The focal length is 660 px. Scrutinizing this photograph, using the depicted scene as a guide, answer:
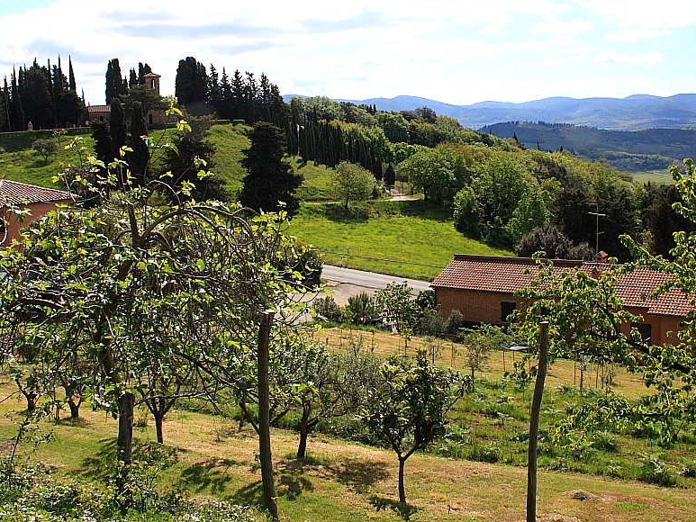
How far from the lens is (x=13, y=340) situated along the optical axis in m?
7.38

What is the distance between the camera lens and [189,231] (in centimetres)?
817

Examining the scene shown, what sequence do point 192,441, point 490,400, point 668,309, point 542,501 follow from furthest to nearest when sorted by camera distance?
point 668,309 → point 490,400 → point 192,441 → point 542,501

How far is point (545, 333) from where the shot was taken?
9.67 meters

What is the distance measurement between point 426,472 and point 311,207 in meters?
57.1

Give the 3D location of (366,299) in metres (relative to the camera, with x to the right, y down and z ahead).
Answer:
(1.05, 2.13, 36.89)

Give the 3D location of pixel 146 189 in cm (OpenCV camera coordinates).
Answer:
(-254, -90, 829)

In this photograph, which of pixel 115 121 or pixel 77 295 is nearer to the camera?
pixel 77 295

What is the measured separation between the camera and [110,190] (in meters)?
8.71

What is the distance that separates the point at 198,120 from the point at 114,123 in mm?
18824

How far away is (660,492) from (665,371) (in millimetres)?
4694

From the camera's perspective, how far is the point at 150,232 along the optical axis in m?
7.78

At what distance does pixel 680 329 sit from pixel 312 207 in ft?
200

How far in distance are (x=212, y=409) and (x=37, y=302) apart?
1225 centimetres

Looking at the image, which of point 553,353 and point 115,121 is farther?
point 115,121

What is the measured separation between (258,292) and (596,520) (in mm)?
7698

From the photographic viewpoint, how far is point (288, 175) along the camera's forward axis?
56678 mm

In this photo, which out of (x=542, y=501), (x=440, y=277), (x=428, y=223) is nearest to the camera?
(x=542, y=501)

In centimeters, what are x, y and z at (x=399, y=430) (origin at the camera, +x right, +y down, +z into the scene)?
(95, 315, 1231)

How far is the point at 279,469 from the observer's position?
13.2m

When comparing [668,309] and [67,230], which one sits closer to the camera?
[67,230]

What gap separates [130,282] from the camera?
7.36 metres

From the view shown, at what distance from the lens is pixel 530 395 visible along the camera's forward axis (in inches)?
819
